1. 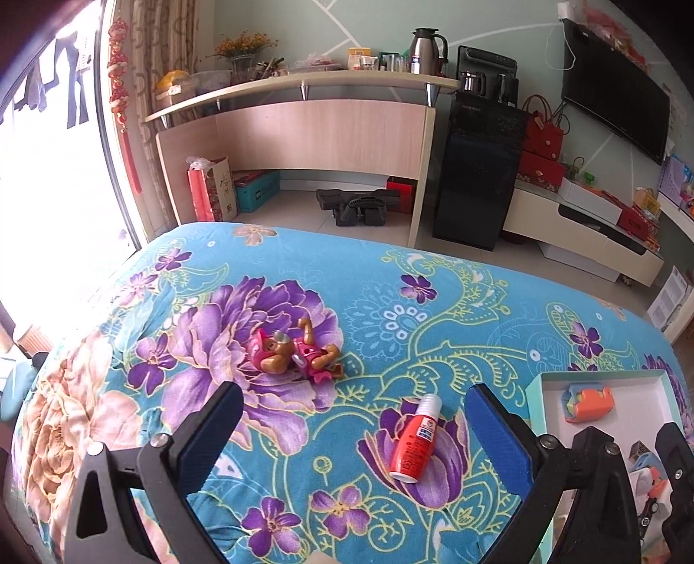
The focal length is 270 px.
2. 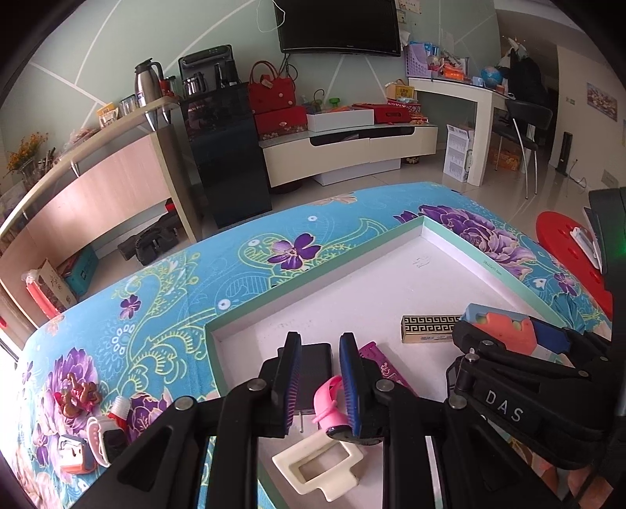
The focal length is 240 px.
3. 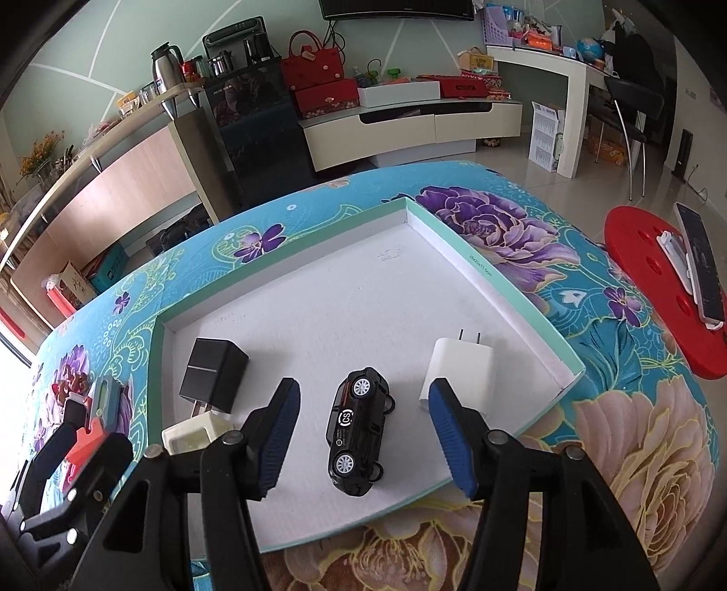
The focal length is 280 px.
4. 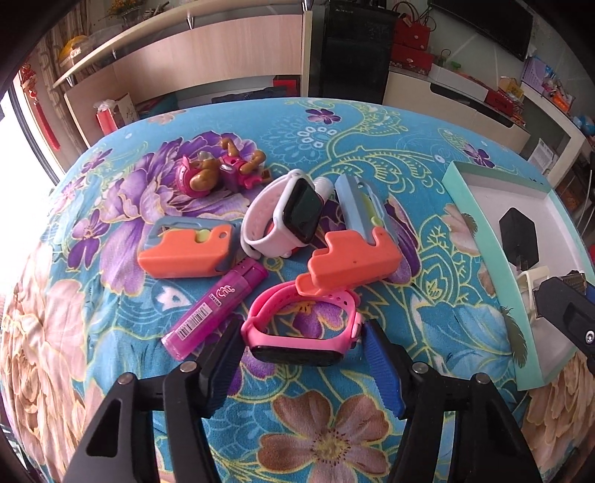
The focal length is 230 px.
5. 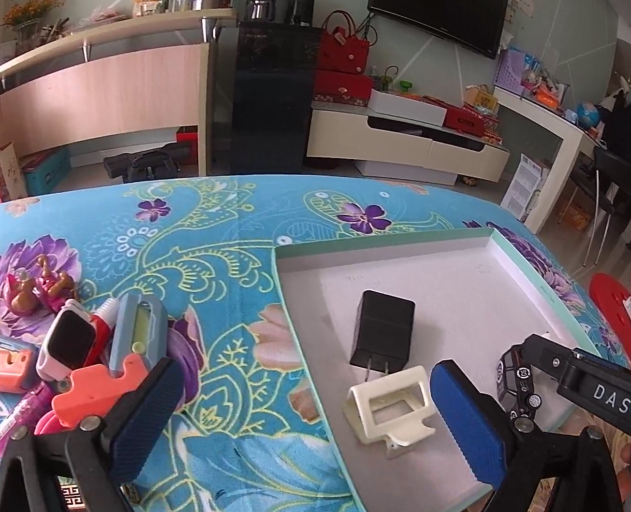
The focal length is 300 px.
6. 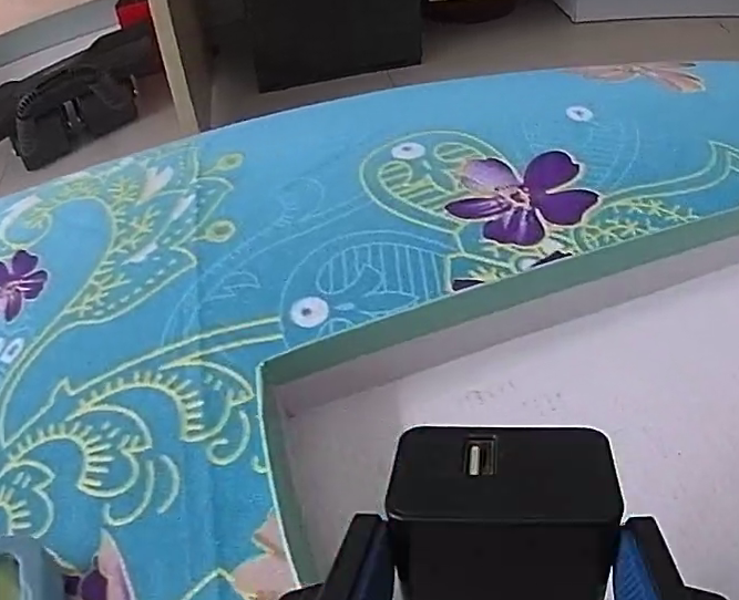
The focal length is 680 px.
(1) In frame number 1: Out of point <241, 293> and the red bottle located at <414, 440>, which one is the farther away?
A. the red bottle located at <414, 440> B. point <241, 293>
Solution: B. point <241, 293>
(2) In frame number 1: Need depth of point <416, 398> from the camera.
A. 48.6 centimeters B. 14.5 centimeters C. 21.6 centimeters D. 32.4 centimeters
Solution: C. 21.6 centimeters
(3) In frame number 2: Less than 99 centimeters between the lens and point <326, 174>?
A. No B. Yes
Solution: A. No
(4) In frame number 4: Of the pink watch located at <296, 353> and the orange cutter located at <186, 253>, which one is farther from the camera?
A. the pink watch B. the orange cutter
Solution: B. the orange cutter
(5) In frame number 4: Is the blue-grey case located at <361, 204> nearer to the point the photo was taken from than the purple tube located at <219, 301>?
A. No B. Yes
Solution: A. No
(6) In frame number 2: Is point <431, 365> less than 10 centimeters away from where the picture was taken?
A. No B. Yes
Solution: A. No
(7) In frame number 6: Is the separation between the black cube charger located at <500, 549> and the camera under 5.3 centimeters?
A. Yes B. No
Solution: B. No
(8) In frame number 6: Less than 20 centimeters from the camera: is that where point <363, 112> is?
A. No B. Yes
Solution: A. No
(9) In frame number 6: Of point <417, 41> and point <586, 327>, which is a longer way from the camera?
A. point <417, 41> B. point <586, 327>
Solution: A. point <417, 41>
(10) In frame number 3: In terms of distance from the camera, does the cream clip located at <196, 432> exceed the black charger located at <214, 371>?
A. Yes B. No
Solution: B. No
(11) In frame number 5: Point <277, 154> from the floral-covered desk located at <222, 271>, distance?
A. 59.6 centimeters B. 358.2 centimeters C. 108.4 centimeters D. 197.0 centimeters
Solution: C. 108.4 centimeters
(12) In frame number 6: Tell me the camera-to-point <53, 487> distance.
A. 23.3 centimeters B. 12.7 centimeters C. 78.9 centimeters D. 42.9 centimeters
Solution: A. 23.3 centimeters
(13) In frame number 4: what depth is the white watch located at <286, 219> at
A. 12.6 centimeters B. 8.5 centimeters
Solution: A. 12.6 centimeters
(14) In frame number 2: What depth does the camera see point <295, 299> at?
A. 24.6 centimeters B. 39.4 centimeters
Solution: A. 24.6 centimeters
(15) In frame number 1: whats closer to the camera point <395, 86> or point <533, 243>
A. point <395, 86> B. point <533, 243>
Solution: A. point <395, 86>
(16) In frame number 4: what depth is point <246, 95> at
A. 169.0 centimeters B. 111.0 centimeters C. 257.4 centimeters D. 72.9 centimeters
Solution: D. 72.9 centimeters
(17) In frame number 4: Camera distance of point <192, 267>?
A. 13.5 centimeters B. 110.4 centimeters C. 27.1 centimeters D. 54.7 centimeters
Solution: A. 13.5 centimeters
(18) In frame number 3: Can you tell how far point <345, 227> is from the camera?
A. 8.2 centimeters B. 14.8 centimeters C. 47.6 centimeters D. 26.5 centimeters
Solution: D. 26.5 centimeters
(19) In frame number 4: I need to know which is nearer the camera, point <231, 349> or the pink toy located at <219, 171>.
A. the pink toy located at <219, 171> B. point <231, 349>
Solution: B. point <231, 349>
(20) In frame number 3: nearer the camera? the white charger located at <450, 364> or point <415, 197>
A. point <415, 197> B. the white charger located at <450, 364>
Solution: B. the white charger located at <450, 364>
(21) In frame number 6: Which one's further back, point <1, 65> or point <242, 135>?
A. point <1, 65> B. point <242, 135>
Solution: A. point <1, 65>
